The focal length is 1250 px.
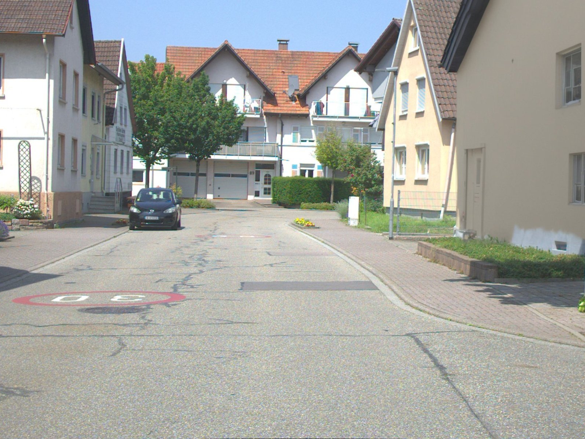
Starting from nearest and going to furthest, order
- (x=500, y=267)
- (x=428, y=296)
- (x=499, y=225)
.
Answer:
(x=428, y=296) → (x=500, y=267) → (x=499, y=225)

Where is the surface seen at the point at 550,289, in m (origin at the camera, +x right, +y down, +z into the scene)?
(3.87, 1.05, 18.83)

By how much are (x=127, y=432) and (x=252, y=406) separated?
1195 mm

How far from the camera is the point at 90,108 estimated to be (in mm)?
47494

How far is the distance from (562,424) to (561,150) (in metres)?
16.9

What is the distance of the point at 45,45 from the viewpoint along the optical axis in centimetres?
4087

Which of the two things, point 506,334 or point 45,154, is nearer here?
point 506,334

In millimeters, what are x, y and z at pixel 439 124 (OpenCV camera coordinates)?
(5893, -3793, 50147)

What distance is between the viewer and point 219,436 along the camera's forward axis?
7.74m

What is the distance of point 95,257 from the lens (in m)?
26.9

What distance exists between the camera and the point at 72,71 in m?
43.8

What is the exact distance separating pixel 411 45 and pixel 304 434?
47.5m

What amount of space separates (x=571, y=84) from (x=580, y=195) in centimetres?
220

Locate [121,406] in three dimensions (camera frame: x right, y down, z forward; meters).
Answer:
(-1.21, 1.32, 8.91)

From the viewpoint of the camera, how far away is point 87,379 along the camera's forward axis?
10081mm

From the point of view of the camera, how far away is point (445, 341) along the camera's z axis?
12.7 m

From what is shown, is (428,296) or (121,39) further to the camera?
(121,39)

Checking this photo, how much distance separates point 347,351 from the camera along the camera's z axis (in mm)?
11933

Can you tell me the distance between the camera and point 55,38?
4091 centimetres

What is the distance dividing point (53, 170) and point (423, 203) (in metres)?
17.5

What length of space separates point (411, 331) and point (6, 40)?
30.2 m

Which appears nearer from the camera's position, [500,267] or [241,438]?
[241,438]

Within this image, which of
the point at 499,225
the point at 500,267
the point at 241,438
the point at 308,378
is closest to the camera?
the point at 241,438
